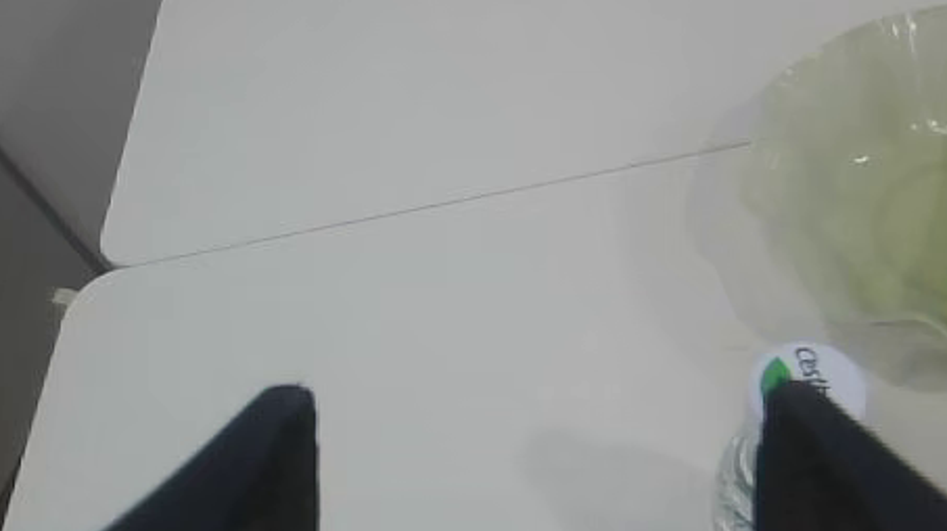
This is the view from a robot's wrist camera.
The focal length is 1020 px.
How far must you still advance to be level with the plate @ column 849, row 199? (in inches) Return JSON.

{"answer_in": 15.2}

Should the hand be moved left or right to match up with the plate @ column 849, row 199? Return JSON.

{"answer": "right"}

